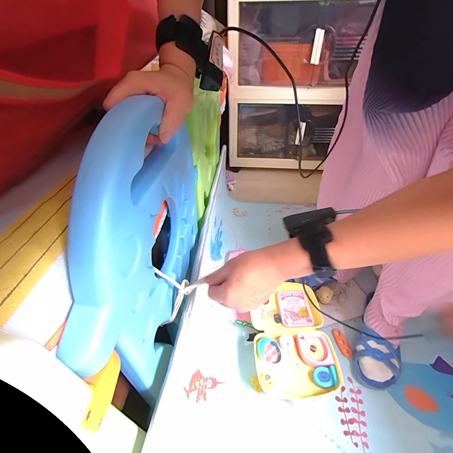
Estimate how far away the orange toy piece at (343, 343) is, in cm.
62.5
